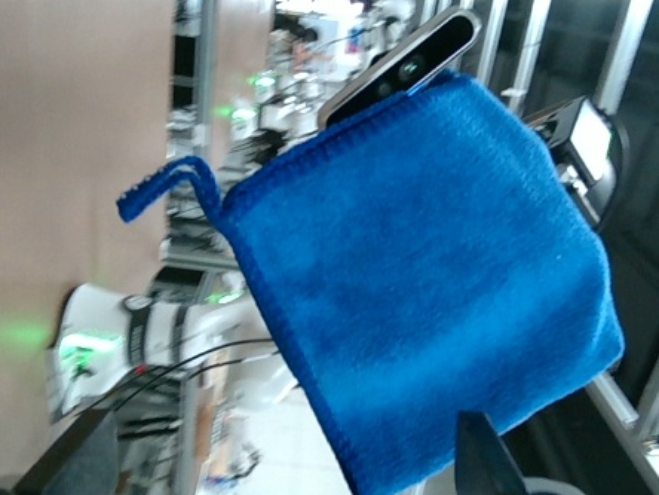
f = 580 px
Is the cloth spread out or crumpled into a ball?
Spread out
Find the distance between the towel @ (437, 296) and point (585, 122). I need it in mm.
219
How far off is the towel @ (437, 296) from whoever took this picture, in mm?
185
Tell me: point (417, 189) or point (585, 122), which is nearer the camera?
point (417, 189)
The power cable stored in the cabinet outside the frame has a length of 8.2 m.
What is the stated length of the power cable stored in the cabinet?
The power cable is stated to be 8.2 m long.
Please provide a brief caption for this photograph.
Blue cloth in a robotics workspace
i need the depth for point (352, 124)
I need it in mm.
195
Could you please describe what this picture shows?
A blue cloth with a loop at one corner fills much of the view, with a camera-like device behind its upper edge and a white robotic arm and cluttered equipment in the background.
